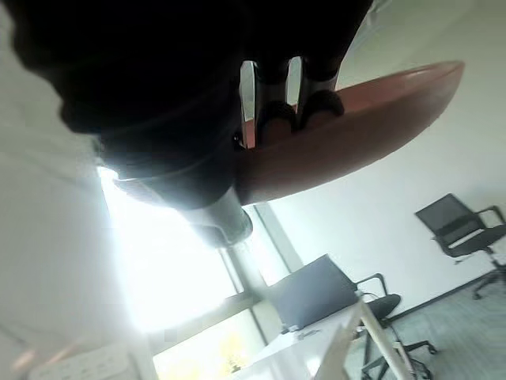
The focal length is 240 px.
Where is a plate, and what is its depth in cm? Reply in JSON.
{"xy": [371, 119], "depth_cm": 7.3}
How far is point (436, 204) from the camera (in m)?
1.704
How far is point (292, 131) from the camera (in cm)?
9.4
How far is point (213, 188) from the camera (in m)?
0.075
